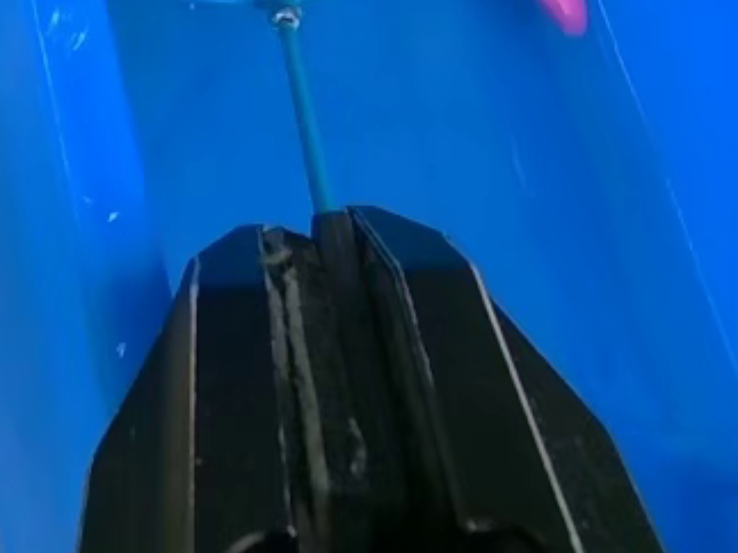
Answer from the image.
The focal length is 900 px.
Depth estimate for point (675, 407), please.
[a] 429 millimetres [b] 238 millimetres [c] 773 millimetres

[b] 238 millimetres

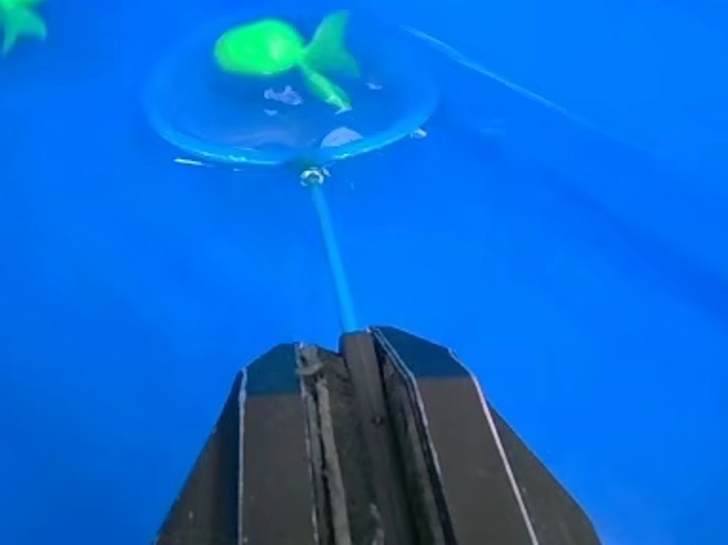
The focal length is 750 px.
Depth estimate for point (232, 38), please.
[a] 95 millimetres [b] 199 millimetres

[b] 199 millimetres

